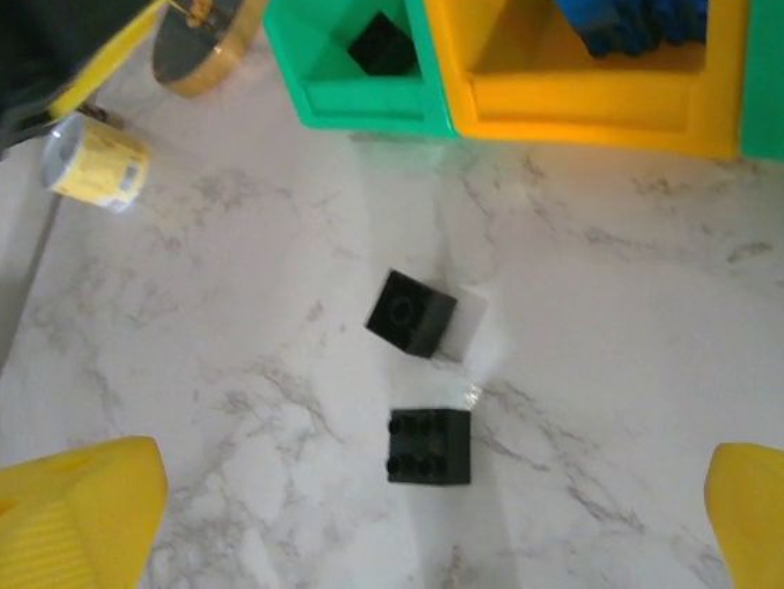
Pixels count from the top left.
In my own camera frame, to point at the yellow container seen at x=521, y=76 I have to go up.
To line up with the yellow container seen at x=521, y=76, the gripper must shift right.
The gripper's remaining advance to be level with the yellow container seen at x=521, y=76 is sixteen centimetres.
